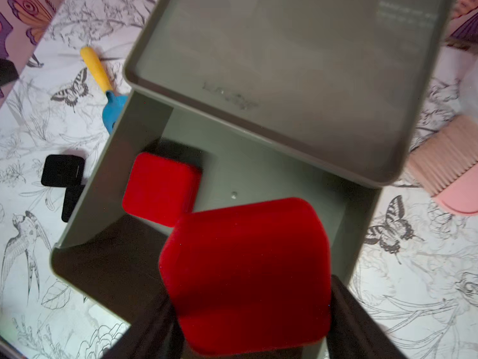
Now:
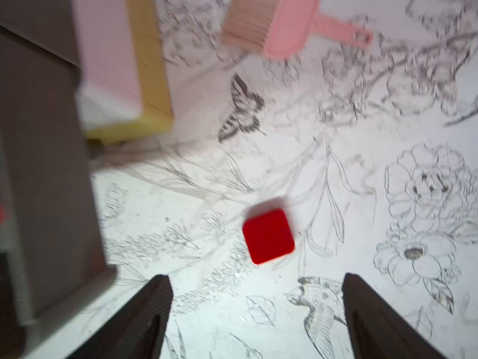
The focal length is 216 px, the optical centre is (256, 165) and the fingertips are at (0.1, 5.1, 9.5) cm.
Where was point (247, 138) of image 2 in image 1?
[381, 254]
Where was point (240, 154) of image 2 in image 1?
[368, 264]
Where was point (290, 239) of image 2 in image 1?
out of view
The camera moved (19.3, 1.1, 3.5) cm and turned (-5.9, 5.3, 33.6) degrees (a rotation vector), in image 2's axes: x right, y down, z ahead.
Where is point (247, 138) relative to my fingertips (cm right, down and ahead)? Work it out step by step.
Same point in image 1: (381, 254)
Lens distortion: small
Corrected for the turn = (381, 254) rotated by (5.9, -5.3, -33.6) degrees = (374, 155)
Shift in x = 374 − 247 = 127 px
Pixels from centre = 374 − 256 = 118 px
Depth = (focal length × move right − pixels from centre × move ahead) ÷ shift = (216 × 19.3 − 118 × 3.5) ÷ 127 = (4168.8 − 413) ÷ 127 = 3755.8 ÷ 127 = 29.6 cm
Right of the camera ≈ -1.2 cm
Down from the camera ≈ -3.4 cm
From the fingertips = (right, down, depth) − fingertips = (-1.2, -3.4, 29.6) − (0.1, 5.1, 9.5) = (-1.3, -8.5, 20.1) cm
Between the fingers? no
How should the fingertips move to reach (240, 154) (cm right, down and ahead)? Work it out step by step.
Same point in image 1: (368, 264)
Lens distortion: small
Corrected for the turn = (368, 264) rotated by (5.9, -5.3, -33.6) degrees = (369, 169)
Shift in x = 369 − 240 = 129 px
Pixels from centre = 369 − 256 = 113 px
Depth = (focal length × move right − pixels from centre × move ahead) ÷ shift = (216 × 19.3 − 113 × 3.5) ÷ 129 = (4168.8 − 395.5) ÷ 129 = 3773.3 ÷ 129 = 29.3 cm
Right of the camera = (x − centre x) × depth ÷ focal length = (240 − 256) × 29.3 ÷ 216 = -2.2 cm
Down from the camera = (y − centre y) × depth ÷ focal length = (154 − 165) × 29.3 ÷ 216 = -1.5 cm
From the fingertips = (right, down, depth) − fingertips = (-2.2, -1.5, 29.3) − (0.1, 5.1, 9.5) = (-2.3, -6.6, 19.8) cm
Between the fingers? no
